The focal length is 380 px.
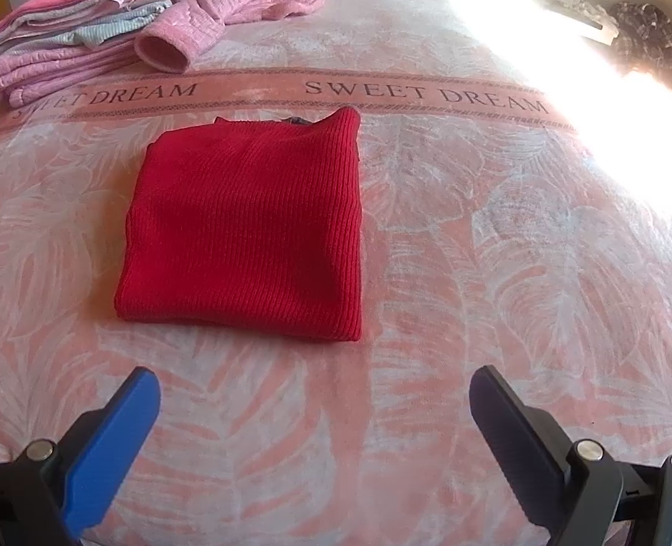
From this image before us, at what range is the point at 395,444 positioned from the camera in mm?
258

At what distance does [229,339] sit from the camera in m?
0.30

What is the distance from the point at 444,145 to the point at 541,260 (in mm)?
197

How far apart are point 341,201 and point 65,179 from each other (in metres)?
0.38

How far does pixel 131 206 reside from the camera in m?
0.32

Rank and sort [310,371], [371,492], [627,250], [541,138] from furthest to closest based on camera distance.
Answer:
[541,138], [627,250], [310,371], [371,492]

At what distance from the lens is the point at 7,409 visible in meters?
0.23

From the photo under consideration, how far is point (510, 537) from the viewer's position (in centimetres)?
21.2

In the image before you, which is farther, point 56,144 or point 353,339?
point 56,144

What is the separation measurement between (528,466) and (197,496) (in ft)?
0.77

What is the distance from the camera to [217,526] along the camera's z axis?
212 millimetres

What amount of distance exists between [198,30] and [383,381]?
667 millimetres

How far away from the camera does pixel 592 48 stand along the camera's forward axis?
0.92 m

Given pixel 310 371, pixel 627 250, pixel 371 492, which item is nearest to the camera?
pixel 371 492

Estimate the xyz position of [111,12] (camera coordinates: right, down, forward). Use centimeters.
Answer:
(-41.8, -49.7, 50.7)

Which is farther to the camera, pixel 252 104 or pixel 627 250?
pixel 252 104

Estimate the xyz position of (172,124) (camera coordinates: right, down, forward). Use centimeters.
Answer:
(-22.7, -20.8, 47.4)

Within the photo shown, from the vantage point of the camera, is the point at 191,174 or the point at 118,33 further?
the point at 118,33

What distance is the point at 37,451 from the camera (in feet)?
0.19

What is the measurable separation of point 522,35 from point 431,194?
80.9 cm

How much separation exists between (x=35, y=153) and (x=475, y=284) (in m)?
0.64

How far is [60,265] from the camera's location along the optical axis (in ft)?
1.07

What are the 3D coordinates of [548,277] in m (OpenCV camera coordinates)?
(0.218, 0.005, 0.351)
